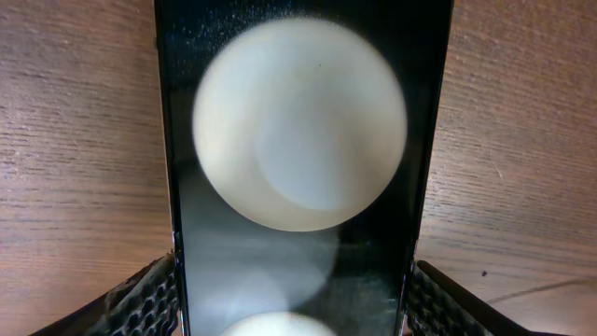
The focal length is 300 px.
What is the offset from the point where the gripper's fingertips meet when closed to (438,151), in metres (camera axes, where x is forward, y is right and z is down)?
(0.027, 0.057, -0.041)

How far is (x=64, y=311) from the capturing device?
162 millimetres

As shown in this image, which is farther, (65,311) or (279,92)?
(65,311)

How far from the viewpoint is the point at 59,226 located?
125mm

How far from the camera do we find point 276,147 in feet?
0.233

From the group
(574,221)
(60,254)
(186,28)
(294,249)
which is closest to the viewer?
(186,28)

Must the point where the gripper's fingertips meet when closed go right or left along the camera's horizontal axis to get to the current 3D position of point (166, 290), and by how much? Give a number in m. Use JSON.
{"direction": "left", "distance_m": 0.036}

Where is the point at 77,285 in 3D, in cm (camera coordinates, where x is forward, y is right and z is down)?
(15.0, -11.0, 5.8)

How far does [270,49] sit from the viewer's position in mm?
63

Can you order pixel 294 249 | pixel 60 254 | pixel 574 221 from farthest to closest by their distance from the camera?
pixel 574 221
pixel 60 254
pixel 294 249

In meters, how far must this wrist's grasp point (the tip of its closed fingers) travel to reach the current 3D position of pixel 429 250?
0.099

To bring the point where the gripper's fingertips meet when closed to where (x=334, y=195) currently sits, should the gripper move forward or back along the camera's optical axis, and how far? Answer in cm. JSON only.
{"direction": "back", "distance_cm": 1.8}

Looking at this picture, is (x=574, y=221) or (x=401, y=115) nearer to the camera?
(x=401, y=115)

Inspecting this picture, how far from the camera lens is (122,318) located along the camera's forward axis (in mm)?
65

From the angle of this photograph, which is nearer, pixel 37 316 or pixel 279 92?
pixel 279 92

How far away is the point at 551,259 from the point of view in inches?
7.16

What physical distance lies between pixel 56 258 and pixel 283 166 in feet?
0.428

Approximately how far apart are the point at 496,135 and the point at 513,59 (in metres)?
0.031

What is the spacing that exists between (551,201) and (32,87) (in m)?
0.217

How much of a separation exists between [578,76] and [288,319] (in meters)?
0.131

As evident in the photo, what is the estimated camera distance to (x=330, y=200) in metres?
0.078

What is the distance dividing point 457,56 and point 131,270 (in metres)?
0.166

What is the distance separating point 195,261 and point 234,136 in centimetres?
3.9

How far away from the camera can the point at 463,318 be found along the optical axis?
0.216 feet

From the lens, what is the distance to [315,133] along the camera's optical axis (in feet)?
0.229

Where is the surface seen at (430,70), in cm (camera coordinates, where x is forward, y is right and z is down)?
(6.8, 3.0, -2.2)

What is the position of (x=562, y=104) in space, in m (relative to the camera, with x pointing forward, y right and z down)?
(0.114, 0.100, -0.025)
